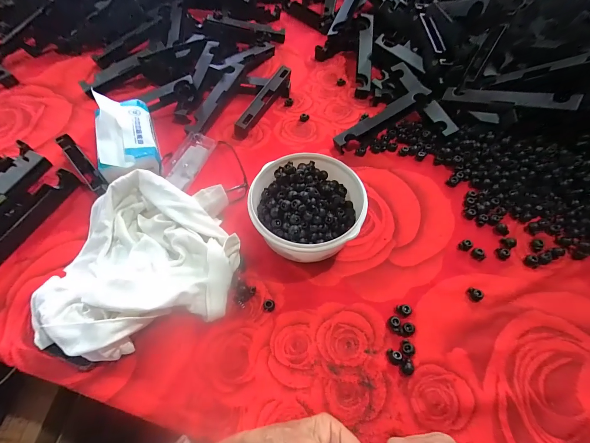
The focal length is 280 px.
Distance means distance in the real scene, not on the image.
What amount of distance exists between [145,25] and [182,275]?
2.124ft

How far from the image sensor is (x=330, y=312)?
1.277 feet

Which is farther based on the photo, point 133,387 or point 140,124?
point 140,124

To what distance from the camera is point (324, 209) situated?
1.371 feet

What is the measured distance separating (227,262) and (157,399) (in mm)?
177

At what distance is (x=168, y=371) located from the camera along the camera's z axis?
352mm

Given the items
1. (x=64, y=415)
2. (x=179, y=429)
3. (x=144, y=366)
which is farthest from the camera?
(x=64, y=415)

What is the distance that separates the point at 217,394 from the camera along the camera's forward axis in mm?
339

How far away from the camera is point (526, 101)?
459 mm

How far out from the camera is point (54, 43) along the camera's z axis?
69.3cm

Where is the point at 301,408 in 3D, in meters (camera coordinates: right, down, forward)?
(0.008, 0.217, 0.329)

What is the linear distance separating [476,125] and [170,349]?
2.019 ft

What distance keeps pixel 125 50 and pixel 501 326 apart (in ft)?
2.935

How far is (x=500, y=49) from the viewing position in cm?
55.1

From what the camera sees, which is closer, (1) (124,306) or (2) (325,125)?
(1) (124,306)

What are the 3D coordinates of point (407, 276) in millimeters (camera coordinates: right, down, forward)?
(165, 80, 414)

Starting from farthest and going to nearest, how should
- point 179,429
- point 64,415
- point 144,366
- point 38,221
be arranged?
point 64,415, point 38,221, point 144,366, point 179,429

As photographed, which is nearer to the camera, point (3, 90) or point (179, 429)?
point (179, 429)

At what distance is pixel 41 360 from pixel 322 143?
52.3 cm

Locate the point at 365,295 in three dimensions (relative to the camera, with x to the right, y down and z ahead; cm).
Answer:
(10.1, 10.5, 40.3)

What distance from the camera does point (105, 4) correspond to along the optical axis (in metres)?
0.688

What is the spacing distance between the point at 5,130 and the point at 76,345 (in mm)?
506

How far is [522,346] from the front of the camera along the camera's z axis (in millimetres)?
358
